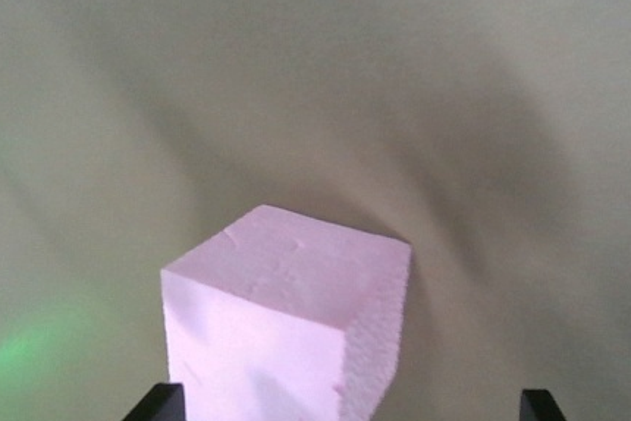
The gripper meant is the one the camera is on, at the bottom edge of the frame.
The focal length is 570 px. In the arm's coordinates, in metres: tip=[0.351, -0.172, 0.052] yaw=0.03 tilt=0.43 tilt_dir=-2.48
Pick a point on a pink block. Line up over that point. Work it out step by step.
Pink block: pixel (285, 307)
Where the gripper would land: (415, 316)
Gap right in the picture ~ -0.023 m
Gap up in the picture ~ 0.028 m
Picture right, in the arm's axes = (cos(yaw), sin(yaw)) = (cos(0.03), sin(0.03)) = (1.000, 0.030)
Picture up, in the arm's axes = (-sin(yaw), cos(yaw)) = (-0.030, 1.000)
Move = gap right * picture right + gap up * picture up = -0.023 * (1.000, 0.030) + 0.028 * (-0.030, 1.000) = (-0.024, 0.027) m
Goal = tip + move = (0.351, -0.172) + (-0.024, 0.027) = (0.327, -0.145) m
Length of the move = sqrt((-0.024)**2 + 0.027**2) = 0.036 m
Lined up before moving (within 0.02 m)? 0.036 >= 0.02, so no
